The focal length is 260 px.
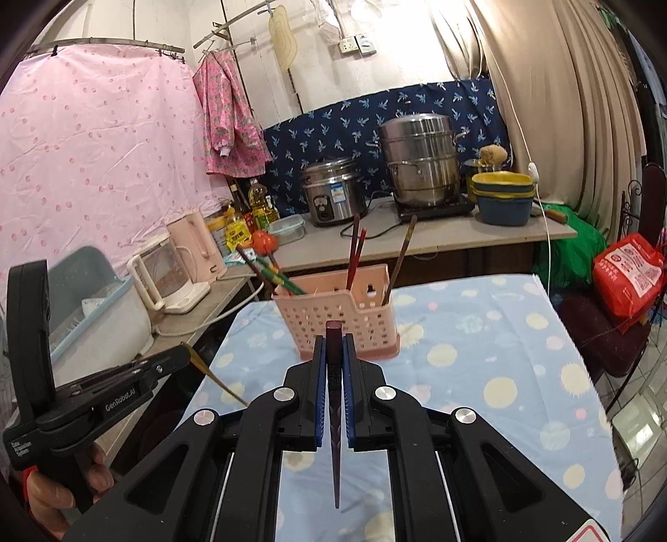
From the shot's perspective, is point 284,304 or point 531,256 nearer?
point 284,304

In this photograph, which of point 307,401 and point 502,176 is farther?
point 502,176

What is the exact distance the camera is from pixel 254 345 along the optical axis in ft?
1.80

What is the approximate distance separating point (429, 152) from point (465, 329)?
59.2 centimetres

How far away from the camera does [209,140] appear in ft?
3.17

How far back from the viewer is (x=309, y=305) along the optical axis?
1.300 feet

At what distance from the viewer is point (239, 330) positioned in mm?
613

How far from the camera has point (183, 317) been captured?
619 millimetres

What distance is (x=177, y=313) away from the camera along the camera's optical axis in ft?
2.13

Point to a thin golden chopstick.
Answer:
(217, 382)

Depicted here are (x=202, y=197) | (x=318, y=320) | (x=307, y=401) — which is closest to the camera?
(x=307, y=401)

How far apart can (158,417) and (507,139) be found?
67.47 inches

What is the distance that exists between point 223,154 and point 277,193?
0.40 metres

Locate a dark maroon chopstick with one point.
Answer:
[334, 400]

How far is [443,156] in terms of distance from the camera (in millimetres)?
731

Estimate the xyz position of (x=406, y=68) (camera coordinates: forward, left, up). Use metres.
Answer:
(0.922, -0.352, 1.048)

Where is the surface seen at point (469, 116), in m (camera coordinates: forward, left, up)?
(0.867, -0.598, 0.731)

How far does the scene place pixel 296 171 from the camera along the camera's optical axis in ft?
4.06

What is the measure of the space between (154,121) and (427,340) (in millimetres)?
1259
